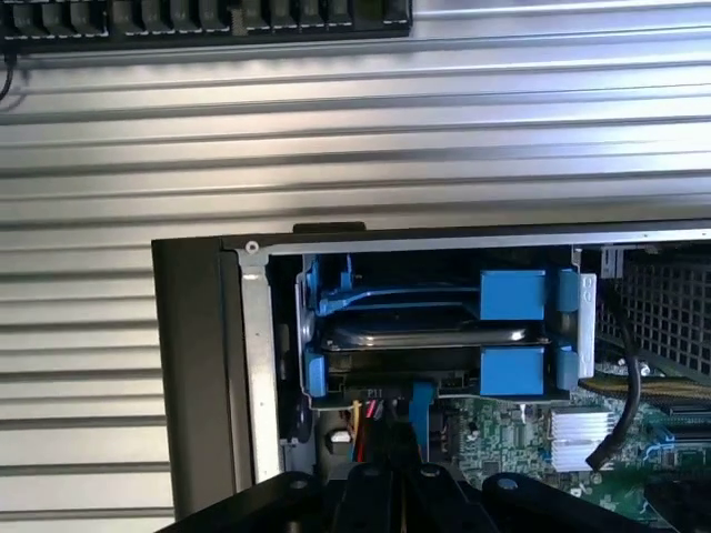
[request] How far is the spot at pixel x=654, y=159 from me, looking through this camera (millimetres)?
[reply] ~332 millimeters
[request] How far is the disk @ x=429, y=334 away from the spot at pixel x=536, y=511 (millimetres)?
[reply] ~106 millimeters
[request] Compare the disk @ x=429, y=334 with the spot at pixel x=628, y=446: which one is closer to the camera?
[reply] the disk @ x=429, y=334
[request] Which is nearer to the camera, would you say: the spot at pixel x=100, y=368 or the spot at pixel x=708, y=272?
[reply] the spot at pixel x=708, y=272
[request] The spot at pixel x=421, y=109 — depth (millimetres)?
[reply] ~332 millimeters
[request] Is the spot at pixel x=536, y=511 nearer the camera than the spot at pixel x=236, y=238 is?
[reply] yes
